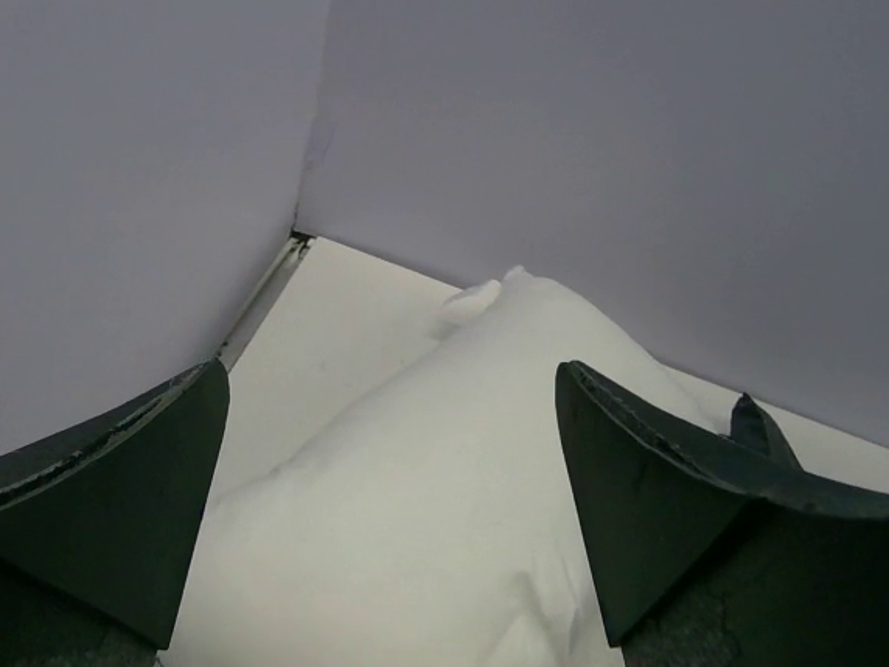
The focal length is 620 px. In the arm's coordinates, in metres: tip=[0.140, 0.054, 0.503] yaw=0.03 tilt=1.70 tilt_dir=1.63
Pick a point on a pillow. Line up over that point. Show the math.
Pillow: pixel (434, 498)
Spot straight below the gripper: below the picture
Offset right in the picture ≈ 0.100 m
Offset up in the picture ≈ 0.143 m
Picture right, in the arm's axes = (cos(yaw), sin(yaw)) = (cos(0.03), sin(0.03)) = (1.000, 0.030)
Picture up, in the arm's axes = (-sin(yaw), cos(yaw)) = (-0.030, 1.000)
Move = offset right × picture right + offset up × picture up = 0.100 × (1.000, 0.030) + 0.143 × (-0.030, 1.000) = (0.096, 0.146) m
Target = tip + move = (0.140, 0.054) + (0.096, 0.146) = (0.236, 0.200) m
Length of the move = √(0.096² + 0.146²) = 0.175 m
Lined up to begin with (within 0.02 m)? 0.175 ≥ 0.02, so no
